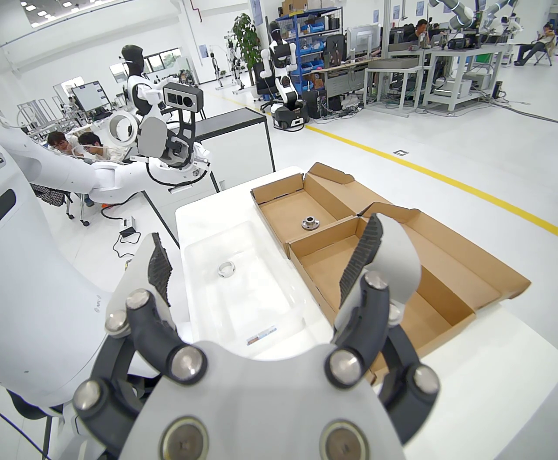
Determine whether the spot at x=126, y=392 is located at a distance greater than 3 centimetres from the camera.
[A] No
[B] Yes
B
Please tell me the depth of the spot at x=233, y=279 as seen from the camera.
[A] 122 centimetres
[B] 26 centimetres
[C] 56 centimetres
C
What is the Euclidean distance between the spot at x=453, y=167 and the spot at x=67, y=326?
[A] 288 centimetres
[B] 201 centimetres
A
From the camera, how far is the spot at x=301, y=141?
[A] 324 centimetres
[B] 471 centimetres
A
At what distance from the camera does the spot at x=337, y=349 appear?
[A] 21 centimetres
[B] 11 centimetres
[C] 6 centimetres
C
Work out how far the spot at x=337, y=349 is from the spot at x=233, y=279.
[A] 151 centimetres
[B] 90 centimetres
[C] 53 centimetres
C
